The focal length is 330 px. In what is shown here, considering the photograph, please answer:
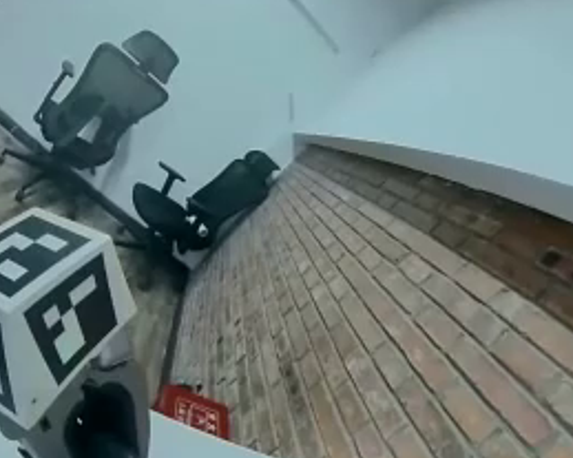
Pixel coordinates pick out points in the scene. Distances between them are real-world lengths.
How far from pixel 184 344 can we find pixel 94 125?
145.2cm

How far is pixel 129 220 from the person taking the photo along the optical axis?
272.4 cm

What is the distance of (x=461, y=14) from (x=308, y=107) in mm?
1325

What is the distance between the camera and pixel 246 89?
2.648m

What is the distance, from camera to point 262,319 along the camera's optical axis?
1159mm

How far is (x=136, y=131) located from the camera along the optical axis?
2618 mm

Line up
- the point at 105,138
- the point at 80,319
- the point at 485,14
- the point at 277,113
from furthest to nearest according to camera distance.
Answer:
1. the point at 277,113
2. the point at 105,138
3. the point at 485,14
4. the point at 80,319

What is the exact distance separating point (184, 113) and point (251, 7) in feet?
3.043

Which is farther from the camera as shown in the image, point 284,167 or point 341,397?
point 284,167

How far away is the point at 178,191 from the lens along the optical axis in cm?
276.9

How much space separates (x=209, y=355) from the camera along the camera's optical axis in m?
1.332

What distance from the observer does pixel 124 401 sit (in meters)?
0.230

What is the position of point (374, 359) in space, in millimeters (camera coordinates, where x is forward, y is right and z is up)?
(625, 174, -264)

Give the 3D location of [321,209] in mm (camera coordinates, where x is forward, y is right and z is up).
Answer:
(1469, 150, 88)

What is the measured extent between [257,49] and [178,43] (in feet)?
1.915

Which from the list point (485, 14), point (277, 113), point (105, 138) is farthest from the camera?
point (277, 113)

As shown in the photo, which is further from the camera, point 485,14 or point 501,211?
point 485,14

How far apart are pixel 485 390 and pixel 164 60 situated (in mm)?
2283

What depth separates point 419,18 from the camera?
8.583ft

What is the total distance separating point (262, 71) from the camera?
8.618 ft

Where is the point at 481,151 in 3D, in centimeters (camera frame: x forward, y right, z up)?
(60.1, 37.6, 17.2)

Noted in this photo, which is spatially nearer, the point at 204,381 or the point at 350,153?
the point at 204,381

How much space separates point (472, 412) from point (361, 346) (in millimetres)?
315
